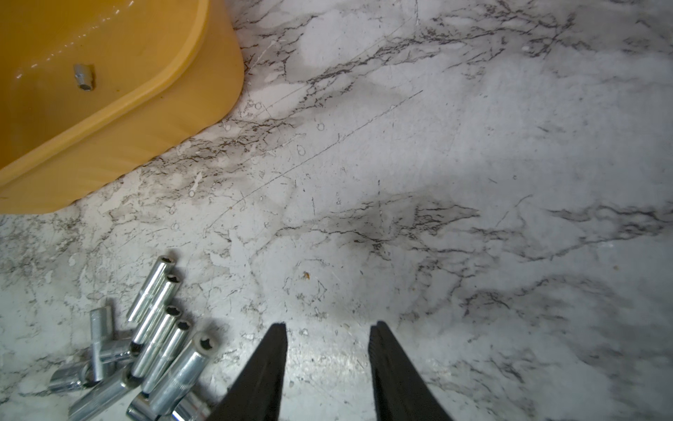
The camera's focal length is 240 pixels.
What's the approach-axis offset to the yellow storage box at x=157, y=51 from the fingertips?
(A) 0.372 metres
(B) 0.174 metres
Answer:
(B)
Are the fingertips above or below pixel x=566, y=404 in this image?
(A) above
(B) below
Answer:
(A)
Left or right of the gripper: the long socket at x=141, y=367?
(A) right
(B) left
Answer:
(B)
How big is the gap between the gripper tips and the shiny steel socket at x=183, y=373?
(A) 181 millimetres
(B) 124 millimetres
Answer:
(B)
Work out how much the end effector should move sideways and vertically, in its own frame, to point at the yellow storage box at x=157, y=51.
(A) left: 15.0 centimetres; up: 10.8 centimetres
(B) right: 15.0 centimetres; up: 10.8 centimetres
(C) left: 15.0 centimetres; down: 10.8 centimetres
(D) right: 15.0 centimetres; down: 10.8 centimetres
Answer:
(A)
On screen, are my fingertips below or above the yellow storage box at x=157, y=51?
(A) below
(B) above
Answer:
(A)
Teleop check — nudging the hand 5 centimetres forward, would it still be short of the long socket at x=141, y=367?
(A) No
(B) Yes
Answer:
(A)
